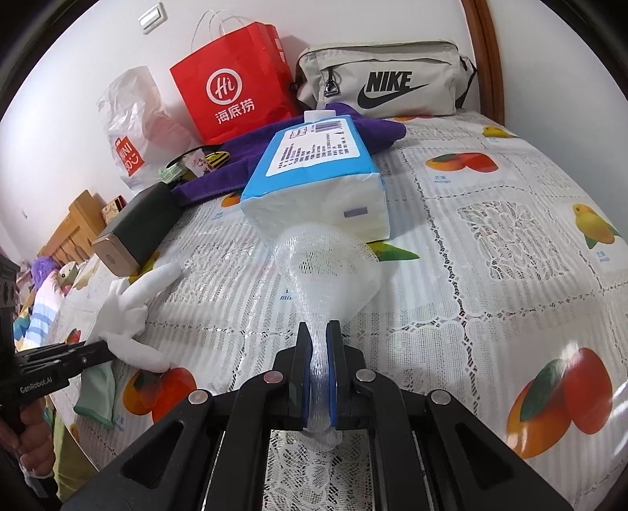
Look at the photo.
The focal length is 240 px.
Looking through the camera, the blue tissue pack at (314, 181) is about 13.3 cm away.
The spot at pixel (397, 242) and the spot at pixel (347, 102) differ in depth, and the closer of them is the spot at pixel (397, 242).
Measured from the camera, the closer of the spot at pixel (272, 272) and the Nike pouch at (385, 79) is the spot at pixel (272, 272).
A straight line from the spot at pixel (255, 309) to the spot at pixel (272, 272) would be 3.1 cm long.
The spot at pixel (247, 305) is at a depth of 15.4 cm.
